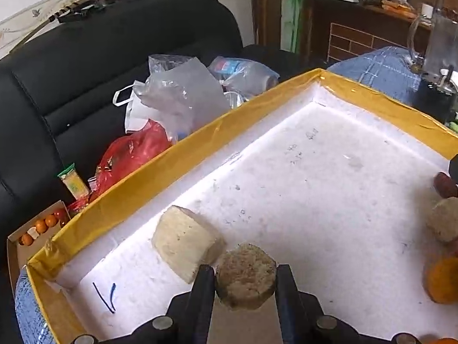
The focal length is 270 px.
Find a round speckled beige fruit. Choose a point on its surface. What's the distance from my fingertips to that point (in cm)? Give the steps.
Where the fingertips would meet: at (243, 272), depth ~ 13.1 cm
Round speckled beige fruit: at (245, 274), depth ~ 11.5 cm
Ahead = object depth - fingertip depth = 11.5 - 13.1 = -1.6 cm
Right of the fingertips ~ 0.1 cm
Down from the fingertips ~ -0.3 cm
Distance = sqrt(ahead**2 + right**2 + down**2) = sqrt((-1.6)**2 + 0.1**2 + (-0.3)**2) = 1.6 cm
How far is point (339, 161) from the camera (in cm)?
21.8
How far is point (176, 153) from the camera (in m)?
0.159
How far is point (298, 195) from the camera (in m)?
0.191
